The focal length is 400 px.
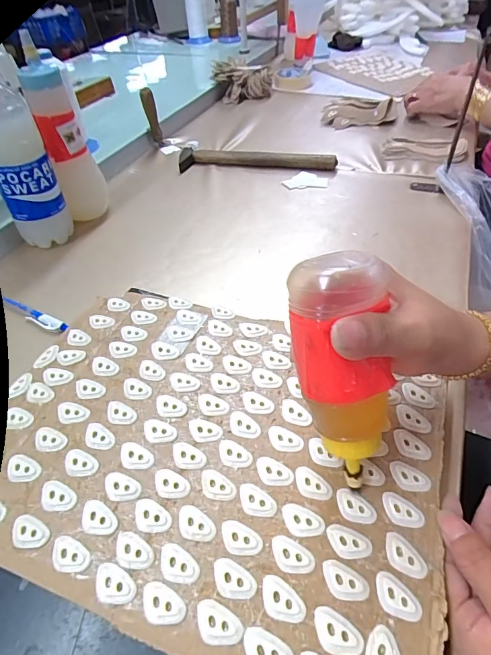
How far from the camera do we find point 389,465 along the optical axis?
27.0cm

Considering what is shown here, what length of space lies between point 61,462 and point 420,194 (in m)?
0.55

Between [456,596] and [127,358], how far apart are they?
0.27 m

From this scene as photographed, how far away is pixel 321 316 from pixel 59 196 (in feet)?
1.37

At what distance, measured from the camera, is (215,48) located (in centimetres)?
115.1

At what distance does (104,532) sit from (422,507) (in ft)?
0.64

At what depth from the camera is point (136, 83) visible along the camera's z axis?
1.19 m

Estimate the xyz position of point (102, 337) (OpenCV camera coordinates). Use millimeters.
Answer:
(-126, 9, 356)

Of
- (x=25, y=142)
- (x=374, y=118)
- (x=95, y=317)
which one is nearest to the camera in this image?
(x=95, y=317)

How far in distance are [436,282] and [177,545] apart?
0.36 m

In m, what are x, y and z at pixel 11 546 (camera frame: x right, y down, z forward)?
(-0.139, 0.131, 0.241)

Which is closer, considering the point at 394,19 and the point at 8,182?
the point at 8,182

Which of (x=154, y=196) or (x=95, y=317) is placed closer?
(x=95, y=317)

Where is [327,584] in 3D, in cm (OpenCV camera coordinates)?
(4.5, 14.2, 22.3)

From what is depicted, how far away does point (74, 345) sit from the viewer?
0.35 metres

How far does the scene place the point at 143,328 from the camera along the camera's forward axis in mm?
362

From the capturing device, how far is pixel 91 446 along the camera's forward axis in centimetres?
28.3

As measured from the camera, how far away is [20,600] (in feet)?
0.73

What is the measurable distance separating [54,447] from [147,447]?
0.216 ft

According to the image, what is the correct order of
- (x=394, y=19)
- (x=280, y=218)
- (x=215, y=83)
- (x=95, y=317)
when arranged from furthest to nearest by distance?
(x=394, y=19) → (x=215, y=83) → (x=280, y=218) → (x=95, y=317)

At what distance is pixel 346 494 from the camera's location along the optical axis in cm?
25.5

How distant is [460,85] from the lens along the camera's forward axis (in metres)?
0.71

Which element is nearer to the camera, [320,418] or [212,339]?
[320,418]
